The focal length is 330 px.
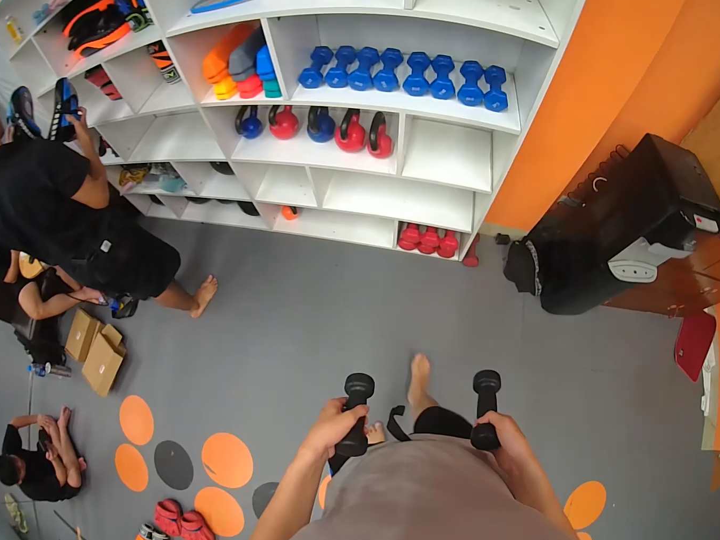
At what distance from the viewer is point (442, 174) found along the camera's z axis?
111.8 centimetres

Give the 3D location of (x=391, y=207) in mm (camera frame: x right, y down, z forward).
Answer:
(140, -282, 1455)

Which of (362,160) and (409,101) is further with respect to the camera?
(362,160)

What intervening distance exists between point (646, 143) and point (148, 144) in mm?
2181

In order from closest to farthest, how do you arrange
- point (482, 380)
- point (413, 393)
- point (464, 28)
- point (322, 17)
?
point (482, 380) → point (464, 28) → point (322, 17) → point (413, 393)

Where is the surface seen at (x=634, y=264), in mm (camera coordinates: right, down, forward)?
(1073, -39, 944)

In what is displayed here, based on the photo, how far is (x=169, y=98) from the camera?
98.9 centimetres

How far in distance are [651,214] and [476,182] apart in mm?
651

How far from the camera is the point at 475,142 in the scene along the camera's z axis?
3.849 ft

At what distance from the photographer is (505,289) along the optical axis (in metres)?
1.640

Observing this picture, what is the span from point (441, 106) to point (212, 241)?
1554mm

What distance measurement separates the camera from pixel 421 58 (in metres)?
0.858

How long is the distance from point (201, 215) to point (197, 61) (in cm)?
119.6

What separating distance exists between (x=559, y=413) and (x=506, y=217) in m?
1.331

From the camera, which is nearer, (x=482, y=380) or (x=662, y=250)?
(x=482, y=380)

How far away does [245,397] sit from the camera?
1671 millimetres

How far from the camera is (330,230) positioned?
71.18 inches

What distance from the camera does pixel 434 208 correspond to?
1.442 metres

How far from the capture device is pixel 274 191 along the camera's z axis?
1499mm

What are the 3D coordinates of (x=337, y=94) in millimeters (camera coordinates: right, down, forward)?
(-76, -537, 897)

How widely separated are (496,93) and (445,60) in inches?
8.22

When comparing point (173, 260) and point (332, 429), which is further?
point (173, 260)

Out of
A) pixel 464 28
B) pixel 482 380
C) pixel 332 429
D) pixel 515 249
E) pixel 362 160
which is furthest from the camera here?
pixel 515 249
